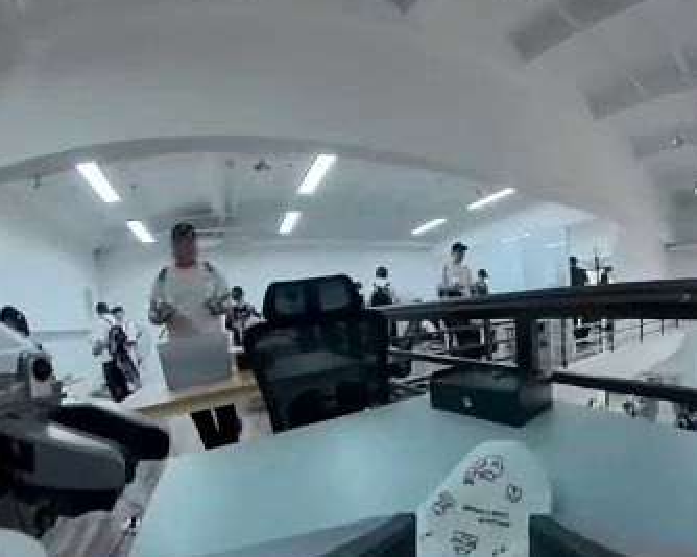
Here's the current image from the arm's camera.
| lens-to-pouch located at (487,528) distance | 0.21 m. |
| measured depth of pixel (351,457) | 0.50 m. |
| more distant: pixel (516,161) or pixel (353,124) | Pixel (516,161). |
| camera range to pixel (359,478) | 0.42 m. |
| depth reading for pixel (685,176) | 3.42 m. |
